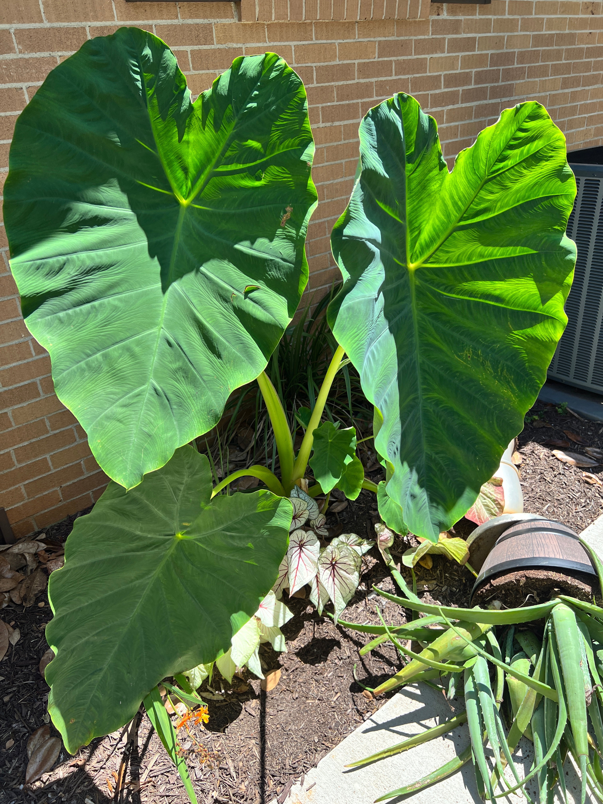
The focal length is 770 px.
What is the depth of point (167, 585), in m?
1.587
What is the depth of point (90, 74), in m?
1.458
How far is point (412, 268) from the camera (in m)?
1.651
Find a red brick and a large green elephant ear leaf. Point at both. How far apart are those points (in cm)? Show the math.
Red brick: at (50, 39), depth ≈ 193.3 cm
Large green elephant ear leaf: at (158, 237), depth ≈ 155.9 cm
Offset across the image ≈ 66.9 cm
Depth offset = 193.3 - 155.9 = 37.4 cm
Straight-line distance = √(offset across the image² + depth offset²) = √(66.9² + 37.4²) = 76.6 cm
